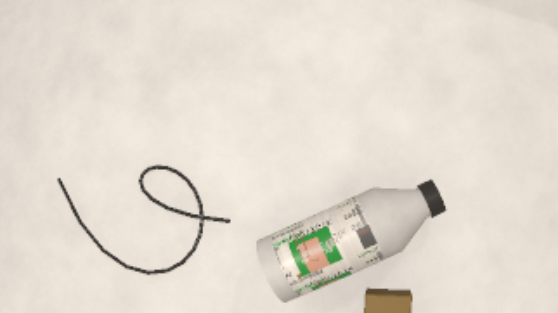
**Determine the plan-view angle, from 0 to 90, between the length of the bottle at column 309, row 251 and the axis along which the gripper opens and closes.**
Approximately 24°

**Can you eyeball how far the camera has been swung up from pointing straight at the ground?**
Approximately 14°

